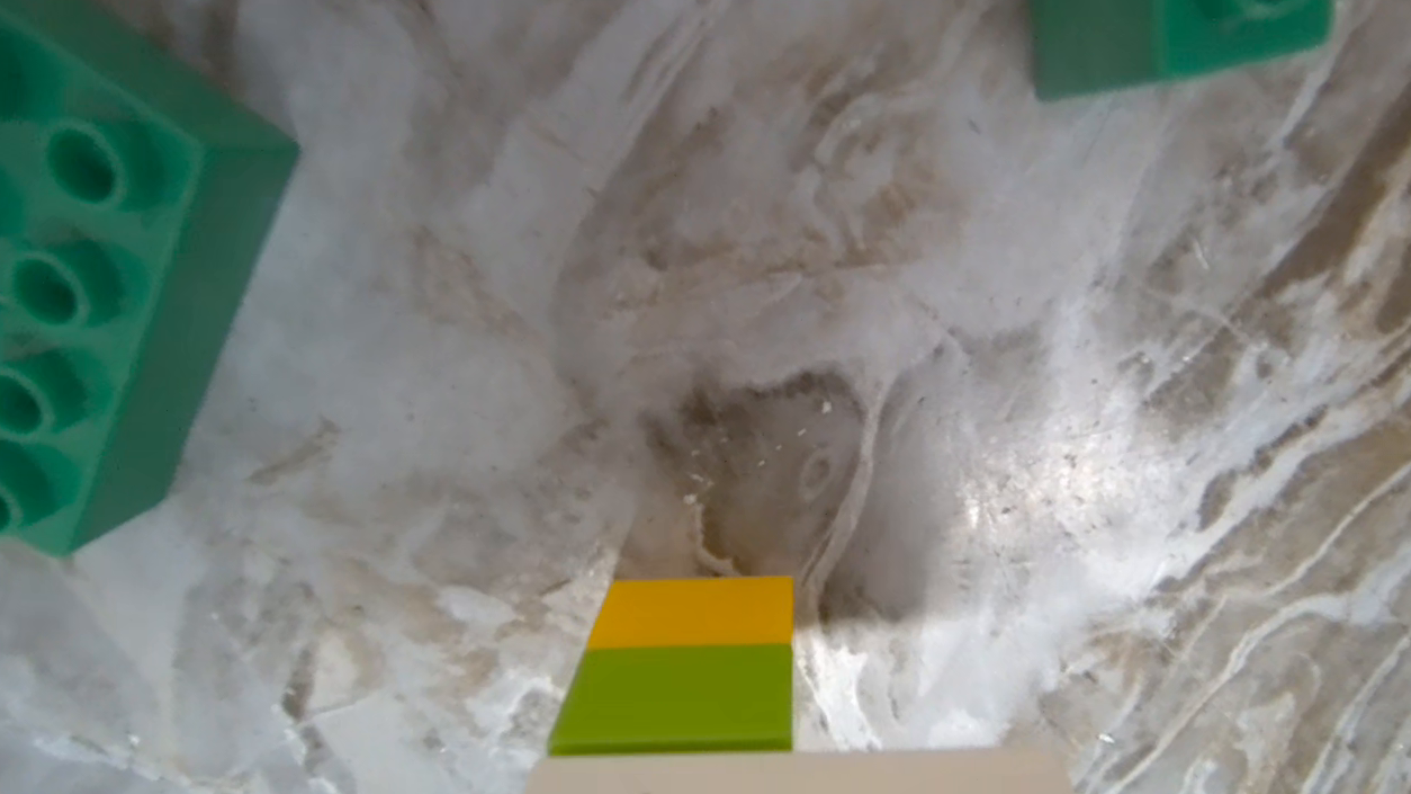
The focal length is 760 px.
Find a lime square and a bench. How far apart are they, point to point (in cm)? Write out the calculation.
Lime square: at (673, 702), depth ~ 10.1 cm
Bench: at (1255, 465), depth ~ 12.3 cm
Difference across the image ~ 9.5 cm
Depth difference = 12.3 - 10.1 = 2.2 cm
Straight-line distance = sqrt(difference across the image**2 + depth difference**2) = sqrt(9.5**2 + 2.2**2) = 9.8 cm
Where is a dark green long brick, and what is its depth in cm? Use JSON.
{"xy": [36, 258], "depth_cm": 8.8}
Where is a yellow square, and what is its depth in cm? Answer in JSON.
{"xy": [691, 612], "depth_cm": 11.8}
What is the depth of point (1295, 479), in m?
0.12
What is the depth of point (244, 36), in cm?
10.0
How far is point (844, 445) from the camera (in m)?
0.12
